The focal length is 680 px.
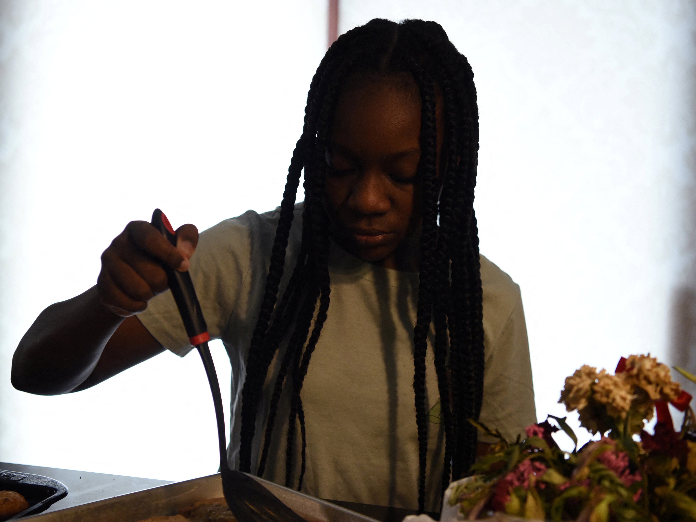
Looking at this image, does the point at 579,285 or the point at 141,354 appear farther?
the point at 579,285

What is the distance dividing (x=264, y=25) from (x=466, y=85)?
4.60 feet

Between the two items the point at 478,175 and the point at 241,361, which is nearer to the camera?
the point at 241,361

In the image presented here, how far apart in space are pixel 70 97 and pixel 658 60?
191cm

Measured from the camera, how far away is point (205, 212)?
227cm

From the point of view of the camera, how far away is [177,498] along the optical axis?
779mm

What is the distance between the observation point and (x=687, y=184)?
6.97 feet

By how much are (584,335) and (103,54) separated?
6.07 feet

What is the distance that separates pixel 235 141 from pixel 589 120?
44.8 inches

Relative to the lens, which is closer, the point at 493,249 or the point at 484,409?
the point at 484,409

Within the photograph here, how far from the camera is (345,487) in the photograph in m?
1.07

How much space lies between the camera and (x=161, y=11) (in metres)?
2.25

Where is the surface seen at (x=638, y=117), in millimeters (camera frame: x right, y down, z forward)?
(894, -442, 2133)

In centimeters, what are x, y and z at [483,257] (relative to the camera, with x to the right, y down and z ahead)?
(24, -1, 120)

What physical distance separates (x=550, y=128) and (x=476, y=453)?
139 centimetres

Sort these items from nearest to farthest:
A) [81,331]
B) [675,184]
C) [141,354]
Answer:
[81,331]
[141,354]
[675,184]

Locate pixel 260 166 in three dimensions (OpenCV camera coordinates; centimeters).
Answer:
(-30, -32, 226)

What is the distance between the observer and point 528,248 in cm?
220

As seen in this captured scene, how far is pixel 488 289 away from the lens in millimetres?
1107

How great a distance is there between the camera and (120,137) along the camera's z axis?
89.8 inches

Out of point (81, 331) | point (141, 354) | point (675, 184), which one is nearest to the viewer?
point (81, 331)

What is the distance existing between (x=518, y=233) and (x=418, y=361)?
1.29 m

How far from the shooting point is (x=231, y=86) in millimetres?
2253
